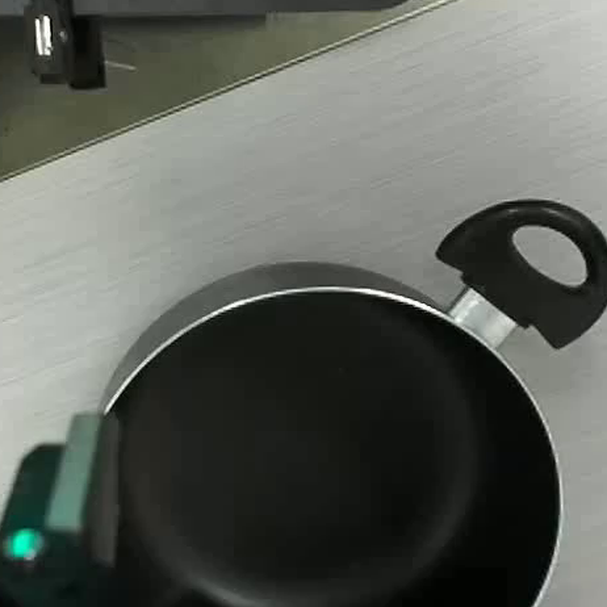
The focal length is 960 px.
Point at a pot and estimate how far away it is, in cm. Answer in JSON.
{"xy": [334, 498], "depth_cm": 59.8}
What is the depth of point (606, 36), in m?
0.533
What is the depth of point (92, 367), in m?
0.589
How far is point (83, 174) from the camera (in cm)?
56.1
